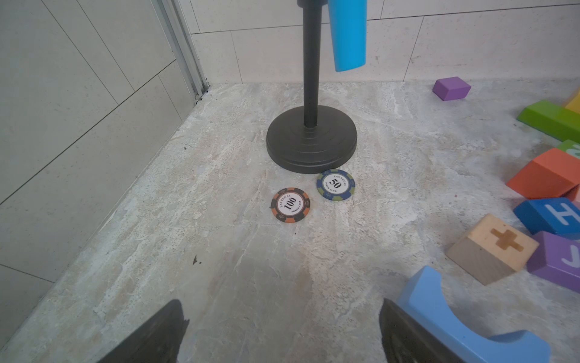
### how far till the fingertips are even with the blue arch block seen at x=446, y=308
approx. 12 mm

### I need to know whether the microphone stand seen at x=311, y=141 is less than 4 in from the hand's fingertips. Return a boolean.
false

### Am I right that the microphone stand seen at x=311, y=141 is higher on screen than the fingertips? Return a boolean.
true

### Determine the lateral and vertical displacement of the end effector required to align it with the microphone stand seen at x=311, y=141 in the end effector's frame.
right by 36 mm, up by 29 mm

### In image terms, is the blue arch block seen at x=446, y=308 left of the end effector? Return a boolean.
false

